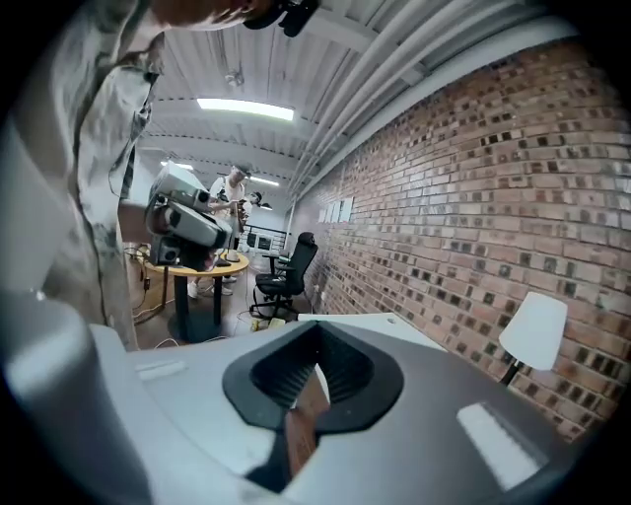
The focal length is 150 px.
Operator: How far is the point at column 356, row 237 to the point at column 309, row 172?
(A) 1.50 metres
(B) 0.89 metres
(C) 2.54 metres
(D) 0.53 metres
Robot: C
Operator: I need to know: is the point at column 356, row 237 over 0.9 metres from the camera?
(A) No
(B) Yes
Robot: B
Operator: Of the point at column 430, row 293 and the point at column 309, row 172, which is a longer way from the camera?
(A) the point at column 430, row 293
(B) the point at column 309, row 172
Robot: B
